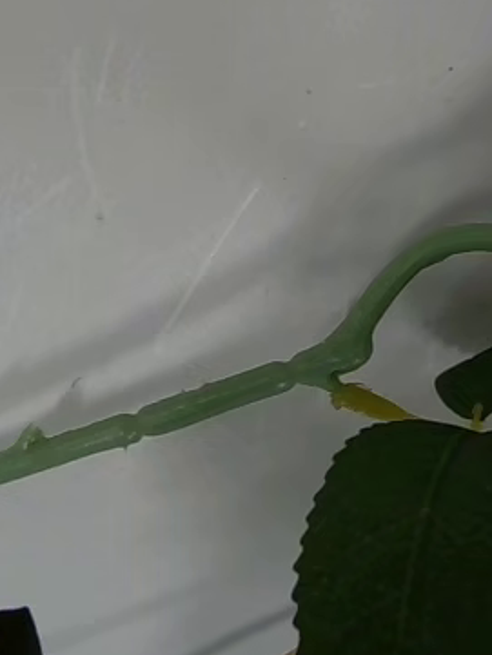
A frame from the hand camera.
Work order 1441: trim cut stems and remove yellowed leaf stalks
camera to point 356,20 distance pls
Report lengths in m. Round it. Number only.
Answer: 0.10
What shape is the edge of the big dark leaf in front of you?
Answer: Its edge is serrated, with small rounded teeth.
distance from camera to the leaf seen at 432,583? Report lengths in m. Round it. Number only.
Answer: 0.09
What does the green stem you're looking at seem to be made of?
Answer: Living plant material
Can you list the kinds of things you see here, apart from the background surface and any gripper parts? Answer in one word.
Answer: Plant
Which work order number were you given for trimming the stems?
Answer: Work order 1441
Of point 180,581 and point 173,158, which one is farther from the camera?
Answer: point 180,581
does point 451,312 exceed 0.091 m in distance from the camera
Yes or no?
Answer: Yes
